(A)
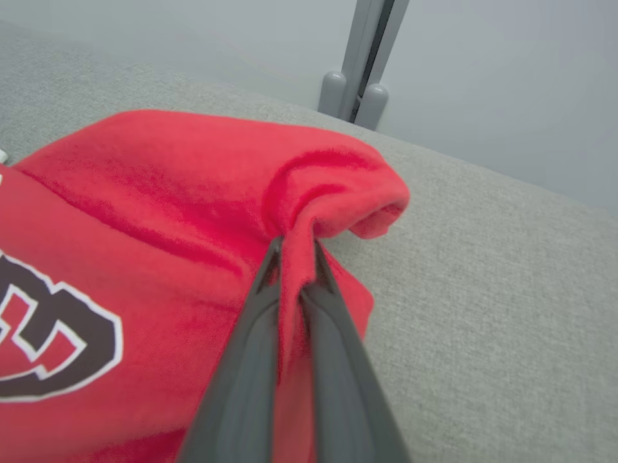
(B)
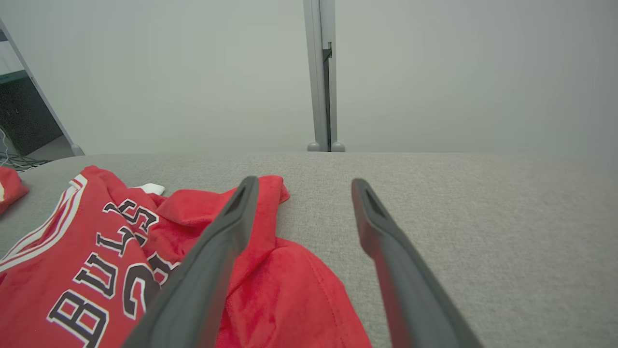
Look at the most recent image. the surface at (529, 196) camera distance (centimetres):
25.0
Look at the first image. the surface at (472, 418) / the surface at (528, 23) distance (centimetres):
43.9
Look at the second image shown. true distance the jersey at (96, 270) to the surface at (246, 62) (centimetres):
54.5
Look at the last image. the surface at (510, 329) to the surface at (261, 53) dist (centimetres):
63.6
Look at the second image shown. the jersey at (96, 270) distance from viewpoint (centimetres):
19.2
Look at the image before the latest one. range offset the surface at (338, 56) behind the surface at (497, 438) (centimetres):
33.0
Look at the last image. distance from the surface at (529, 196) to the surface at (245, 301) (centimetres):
30.7
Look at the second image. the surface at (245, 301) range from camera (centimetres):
14.9
